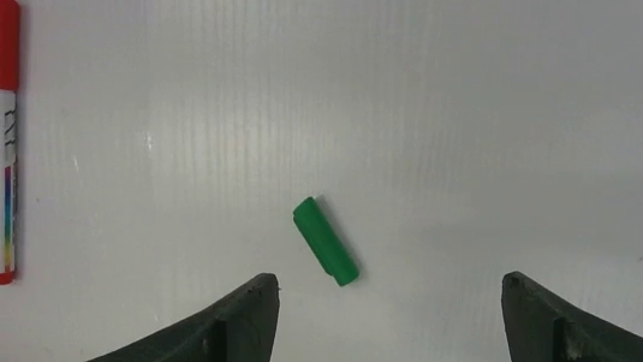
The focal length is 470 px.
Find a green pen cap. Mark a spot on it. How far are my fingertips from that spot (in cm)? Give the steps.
Where the fingertips would meet: at (389, 282), depth ≈ 15.0 cm
Green pen cap: at (325, 243), depth ≈ 21.0 cm
Forward = object depth - fingertip depth = 21.0 - 15.0 = 6.0 cm
Right of the fingertips ≈ -2.9 cm
Down from the fingertips ≈ -1.1 cm
Straight-line distance = √(forward² + right² + down²) = √(6.0² + (-2.9)² + (-1.1)²) = 6.8 cm
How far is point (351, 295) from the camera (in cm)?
22.2
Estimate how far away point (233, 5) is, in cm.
20.5
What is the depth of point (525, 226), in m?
0.203
